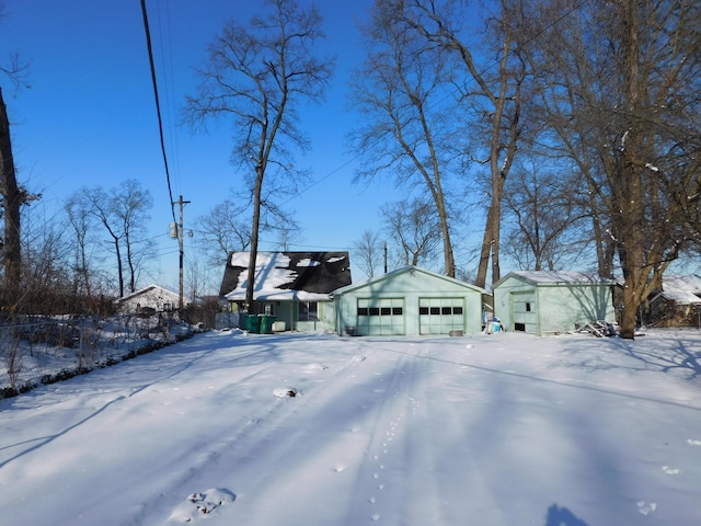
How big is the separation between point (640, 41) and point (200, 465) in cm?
1068

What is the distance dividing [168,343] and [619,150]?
1357 centimetres

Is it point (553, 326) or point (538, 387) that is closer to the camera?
point (538, 387)

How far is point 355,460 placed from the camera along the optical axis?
4.58 metres

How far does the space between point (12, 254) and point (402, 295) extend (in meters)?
17.5

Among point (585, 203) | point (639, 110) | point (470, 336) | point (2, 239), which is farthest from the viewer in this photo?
point (470, 336)

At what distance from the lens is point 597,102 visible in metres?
8.64

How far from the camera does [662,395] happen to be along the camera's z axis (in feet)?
24.8

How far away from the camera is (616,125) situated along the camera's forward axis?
7.34 m

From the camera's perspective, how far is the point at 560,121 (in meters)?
11.5

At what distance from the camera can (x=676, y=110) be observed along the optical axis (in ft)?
21.8

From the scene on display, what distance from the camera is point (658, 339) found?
16.7 meters

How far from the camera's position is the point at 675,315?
3089cm

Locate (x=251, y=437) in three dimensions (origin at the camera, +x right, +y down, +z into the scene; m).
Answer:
(-1.05, 1.86, 5.23)

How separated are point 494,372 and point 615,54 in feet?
24.9

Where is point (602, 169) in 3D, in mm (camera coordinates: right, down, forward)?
(6102, -2263, 11891)

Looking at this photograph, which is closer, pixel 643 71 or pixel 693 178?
pixel 693 178

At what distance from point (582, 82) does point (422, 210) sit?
22.0 meters

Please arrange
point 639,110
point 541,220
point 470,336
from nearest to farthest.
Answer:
point 639,110 → point 541,220 → point 470,336

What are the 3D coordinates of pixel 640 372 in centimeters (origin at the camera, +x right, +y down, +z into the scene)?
(566, 213, 962)

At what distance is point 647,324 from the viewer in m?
29.8

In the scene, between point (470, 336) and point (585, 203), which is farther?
point (470, 336)

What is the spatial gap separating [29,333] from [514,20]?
22327mm
